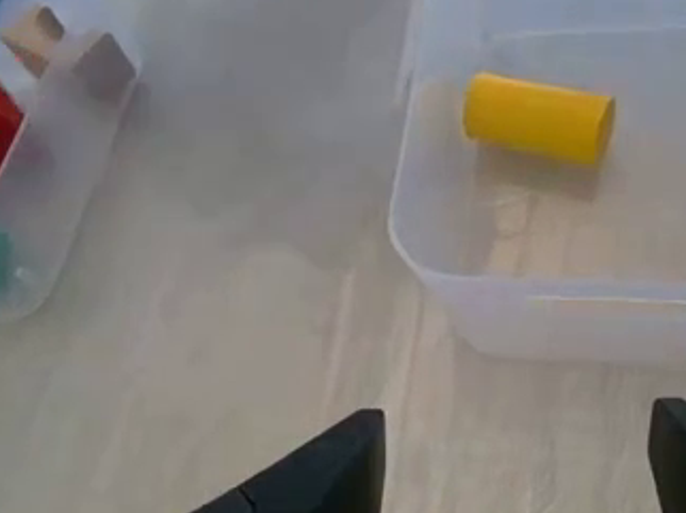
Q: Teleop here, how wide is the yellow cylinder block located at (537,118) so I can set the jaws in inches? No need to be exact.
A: 1 inch.
